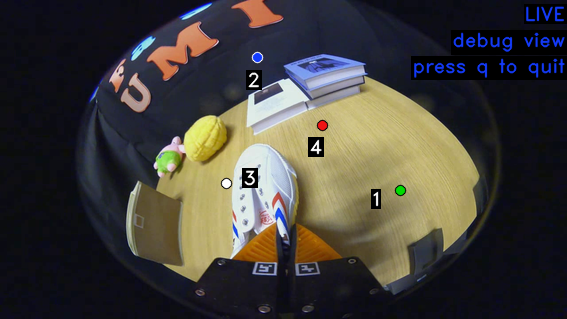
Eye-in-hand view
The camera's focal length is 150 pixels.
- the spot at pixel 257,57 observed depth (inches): 18.0
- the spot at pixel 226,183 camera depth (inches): 12.6
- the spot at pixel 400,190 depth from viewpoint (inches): 6.4
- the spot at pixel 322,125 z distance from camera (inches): 11.8
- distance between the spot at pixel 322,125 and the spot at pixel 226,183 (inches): 10.6
